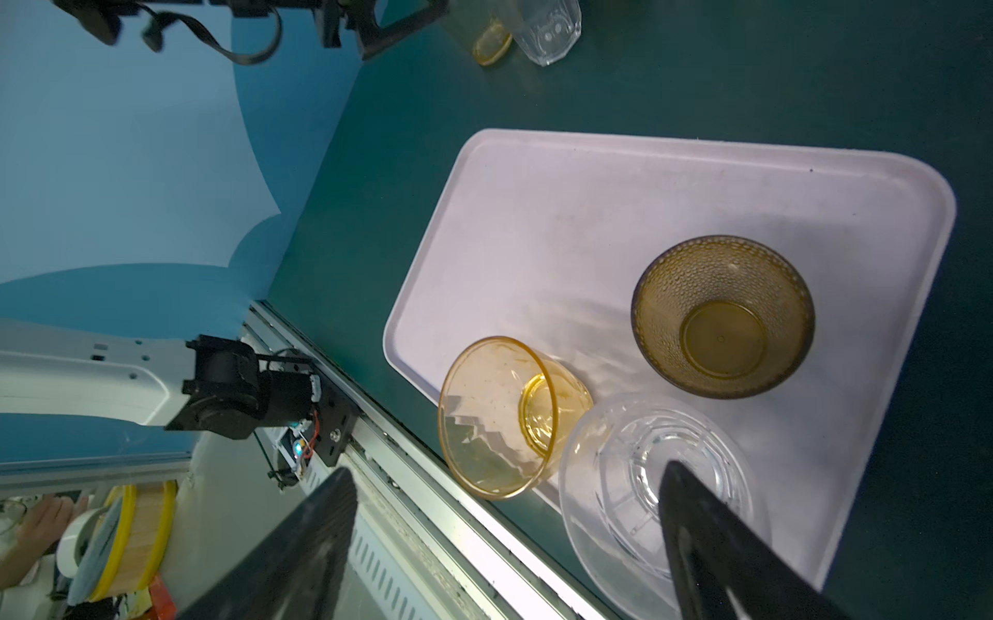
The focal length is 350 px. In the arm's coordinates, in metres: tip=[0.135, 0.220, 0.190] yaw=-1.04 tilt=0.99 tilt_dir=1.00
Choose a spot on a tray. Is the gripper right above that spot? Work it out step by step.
Tray: pixel (560, 212)
Spot straight below the gripper: (647, 451)
Offset right in the image ≈ -0.047 m
Offset up in the image ≈ 0.190 m
Image right, in the arm's axes = (cos(yaw), sin(yaw)) = (cos(-1.04), sin(-1.04)) = (0.506, -0.862)
Image up, in the arm's axes = (-sin(yaw), cos(yaw)) = (0.862, 0.506)
Move = offset right * image right + offset up * image up = -0.047 * (0.506, -0.862) + 0.190 * (0.862, 0.506) = (0.140, 0.137) m
Target = tip + move = (0.135, 0.220) + (0.140, 0.137) = (0.275, 0.357) m
Distance to move = sqrt(0.140^2 + 0.137^2) = 0.196 m
Lined up (within 0.02 m)? 0.196 >= 0.02, so no
